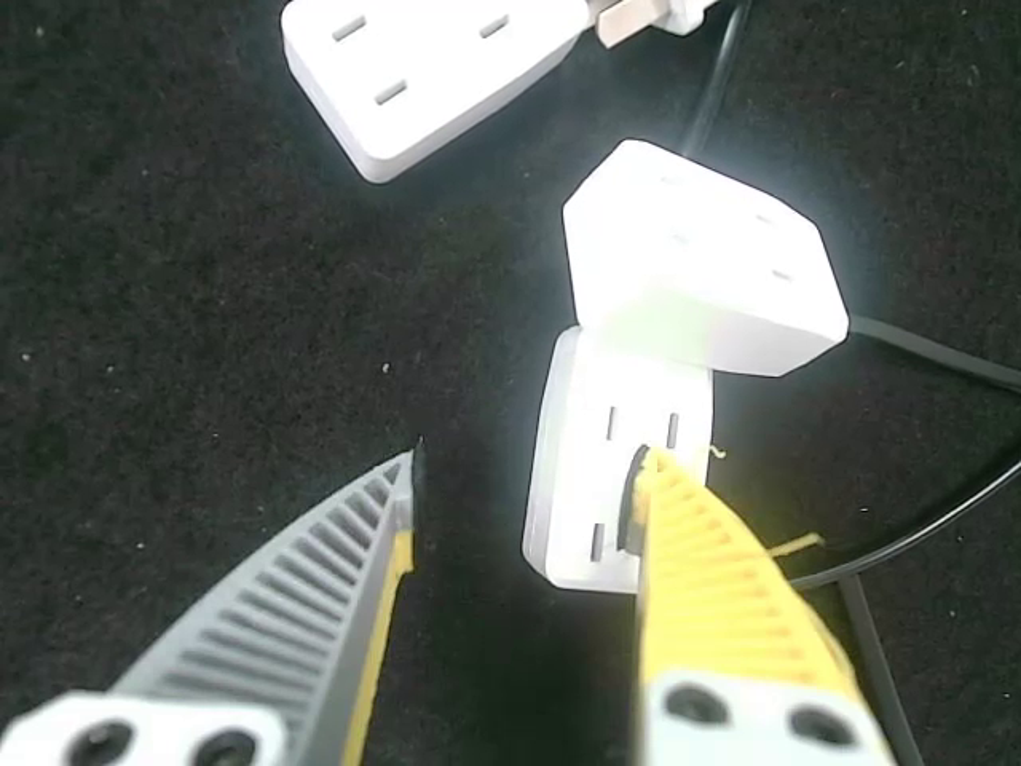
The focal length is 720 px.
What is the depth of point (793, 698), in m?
0.079
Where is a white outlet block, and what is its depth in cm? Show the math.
Pixel: (611, 399)
Endpoints: (602, 590), (636, 356)
Apparent size = √((636 − 602)² + (590 − 356)²) = 236 px
True size ≈ 4.3 cm
Depth = focal length × true size / apparent size = 720 × 4.3 / 236 = 13.1 cm
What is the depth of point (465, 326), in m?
0.149
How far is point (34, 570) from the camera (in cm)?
13.6
